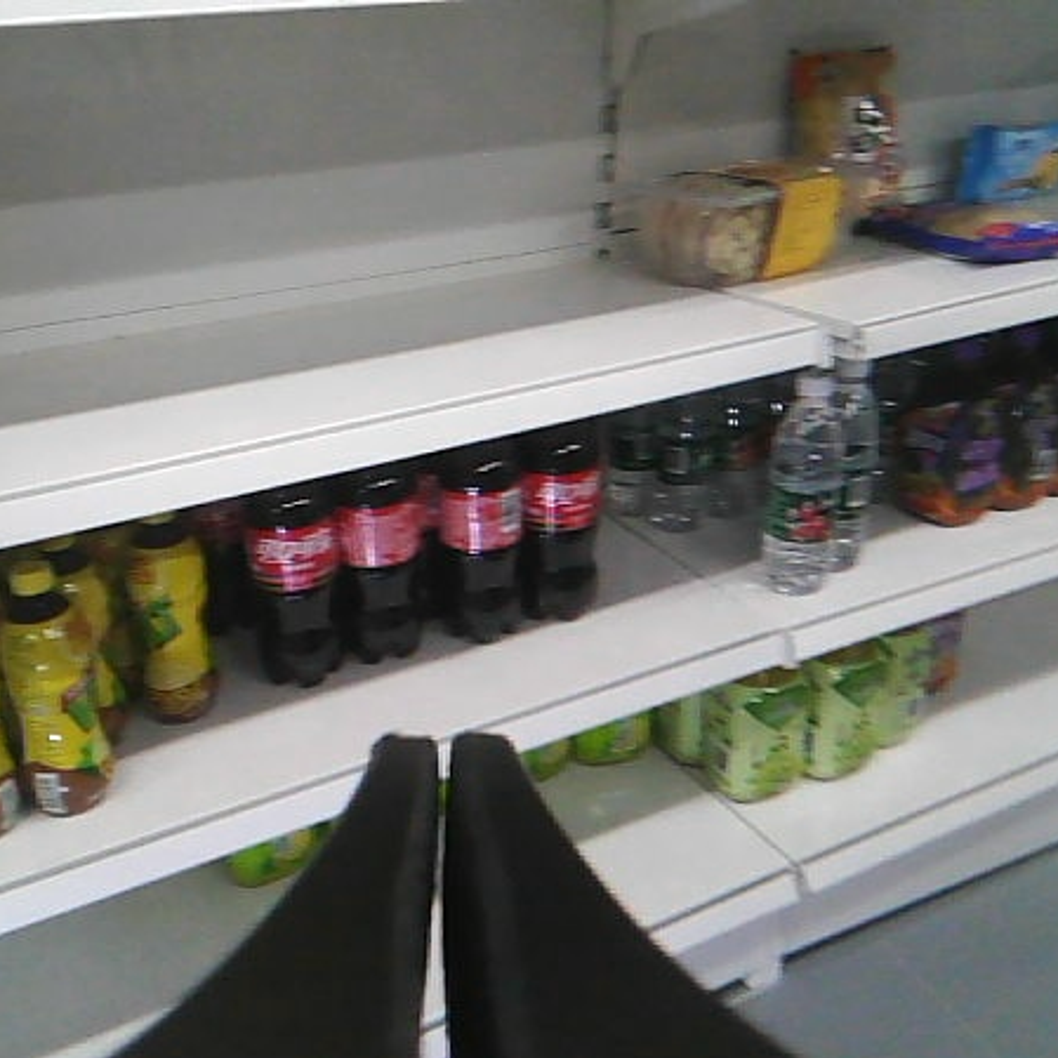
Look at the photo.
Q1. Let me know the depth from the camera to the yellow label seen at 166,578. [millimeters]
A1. 945 mm

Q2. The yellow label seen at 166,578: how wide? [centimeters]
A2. 5.2 cm

